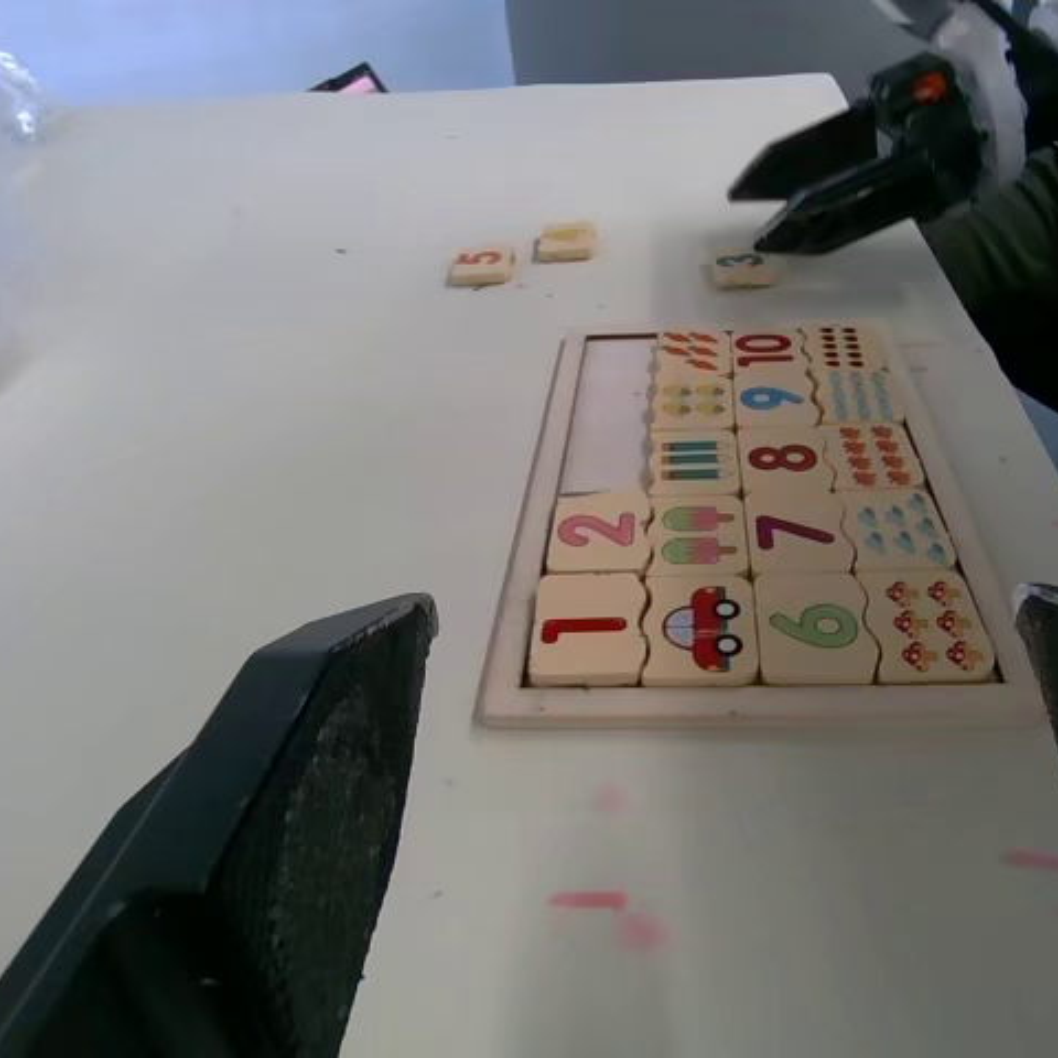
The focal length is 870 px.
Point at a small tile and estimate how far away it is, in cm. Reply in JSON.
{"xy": [702, 633], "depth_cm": 21.5}
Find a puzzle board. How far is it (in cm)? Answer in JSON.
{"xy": [746, 545], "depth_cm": 24.1}
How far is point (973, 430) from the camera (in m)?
0.291
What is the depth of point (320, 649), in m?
0.075
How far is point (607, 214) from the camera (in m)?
0.466
